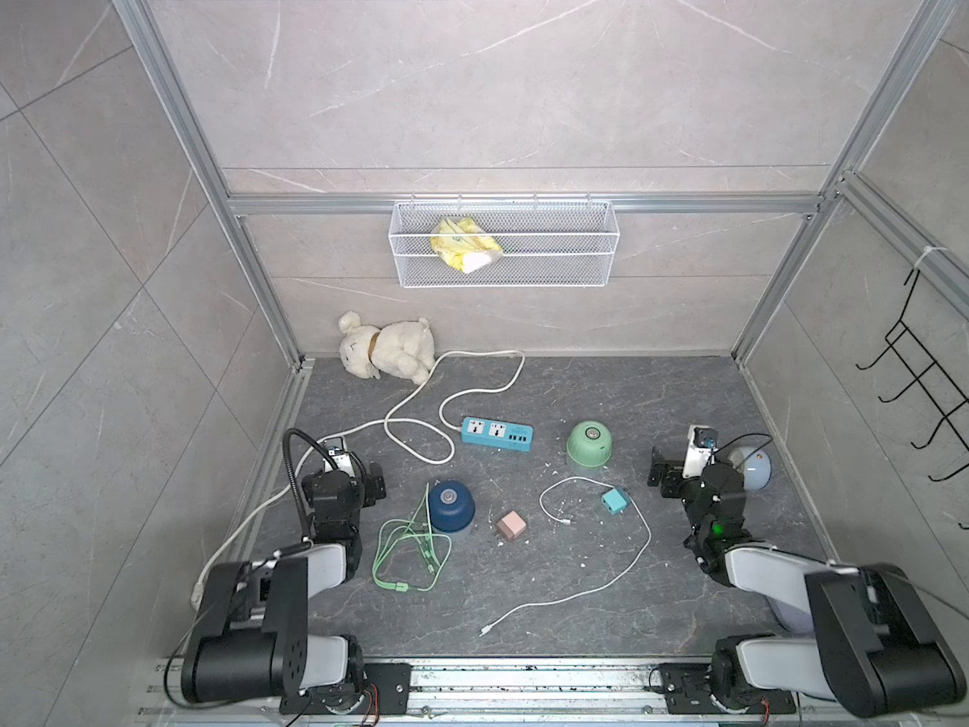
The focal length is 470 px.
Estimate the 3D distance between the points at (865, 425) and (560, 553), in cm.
62.3
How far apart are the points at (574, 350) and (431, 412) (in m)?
0.429
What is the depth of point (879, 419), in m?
0.861
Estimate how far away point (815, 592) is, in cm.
46.9
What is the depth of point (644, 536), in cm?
91.9
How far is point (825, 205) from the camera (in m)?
0.928
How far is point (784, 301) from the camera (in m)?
1.107
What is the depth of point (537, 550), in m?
0.901
